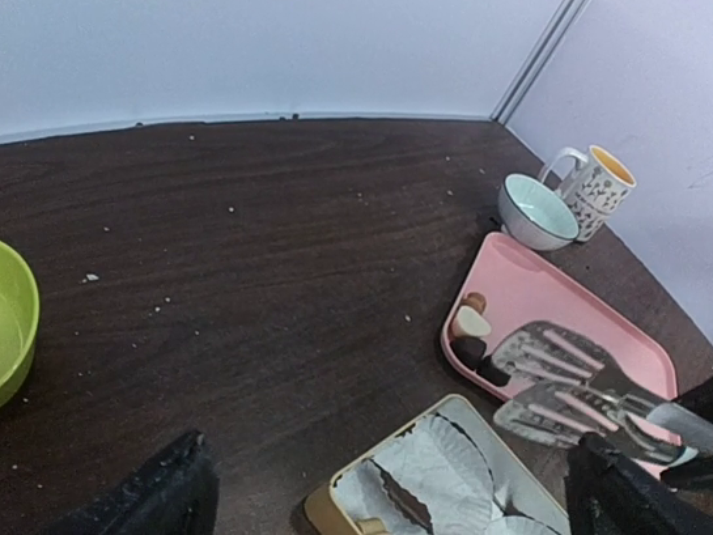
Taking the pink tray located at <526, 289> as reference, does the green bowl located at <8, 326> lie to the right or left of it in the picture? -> Left
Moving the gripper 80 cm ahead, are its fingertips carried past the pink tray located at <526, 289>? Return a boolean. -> True
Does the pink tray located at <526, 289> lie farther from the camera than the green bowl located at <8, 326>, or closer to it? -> Farther
